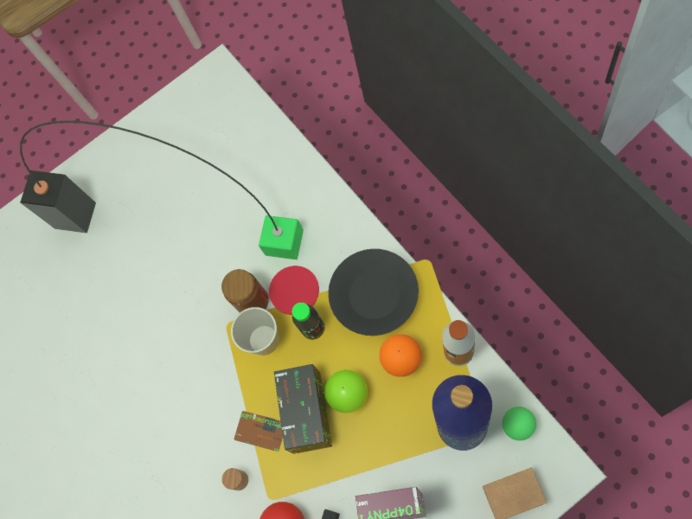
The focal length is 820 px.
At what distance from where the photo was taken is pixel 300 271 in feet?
5.078

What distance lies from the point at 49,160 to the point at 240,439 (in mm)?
1355

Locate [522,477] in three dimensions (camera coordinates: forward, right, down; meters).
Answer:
(1.344, 0.290, 0.357)

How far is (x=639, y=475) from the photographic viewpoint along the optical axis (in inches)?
76.62

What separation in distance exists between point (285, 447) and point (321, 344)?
21.3 cm

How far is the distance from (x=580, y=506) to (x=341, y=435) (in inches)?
31.60

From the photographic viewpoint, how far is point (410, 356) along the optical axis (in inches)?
55.37

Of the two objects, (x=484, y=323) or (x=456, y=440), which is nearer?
(x=456, y=440)

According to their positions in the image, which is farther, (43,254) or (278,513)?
(43,254)

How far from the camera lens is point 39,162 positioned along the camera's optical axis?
2452 mm

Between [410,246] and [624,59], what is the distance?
782mm

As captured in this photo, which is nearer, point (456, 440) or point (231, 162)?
point (456, 440)

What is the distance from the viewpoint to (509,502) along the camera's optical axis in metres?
1.334

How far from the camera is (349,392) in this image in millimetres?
1397

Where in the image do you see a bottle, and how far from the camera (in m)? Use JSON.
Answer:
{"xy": [462, 412], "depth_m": 1.151}

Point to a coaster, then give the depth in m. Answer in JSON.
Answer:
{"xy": [293, 288], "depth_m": 1.539}

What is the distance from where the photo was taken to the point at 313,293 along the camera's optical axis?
153.0 cm

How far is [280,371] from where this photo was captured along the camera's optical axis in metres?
1.412

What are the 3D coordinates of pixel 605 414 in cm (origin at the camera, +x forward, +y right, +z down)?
(200.1, 63.5, 37.9)
